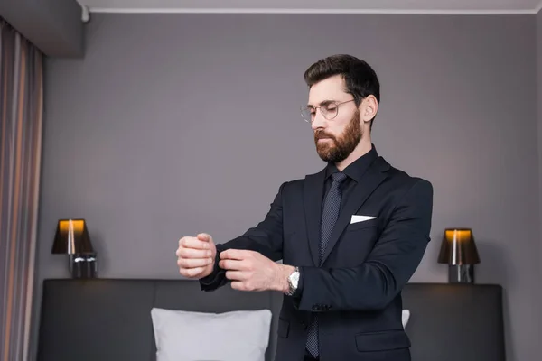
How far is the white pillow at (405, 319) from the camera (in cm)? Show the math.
Endpoints: (405, 309), (405, 327)
True span ≈ 10.2 cm
Apparent span = 327 − 309 = 18 px
Focal length ≈ 670 px
Depth = focal length × true span ÷ apparent span = 670 × 10.2 ÷ 18 = 379.7 cm
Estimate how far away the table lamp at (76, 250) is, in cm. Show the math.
Endpoints: (73, 218), (73, 278)
True span ≈ 33.7 cm
Apparent span = 278 − 218 = 60 px
Depth = focal length × true span ÷ apparent span = 670 × 33.7 ÷ 60 = 376.3 cm
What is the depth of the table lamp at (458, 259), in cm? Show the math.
Endpoints: (458, 228), (458, 282)
True span ≈ 30.7 cm
Apparent span = 282 − 228 = 54 px
Depth = focal length × true span ÷ apparent span = 670 × 30.7 ÷ 54 = 380.9 cm
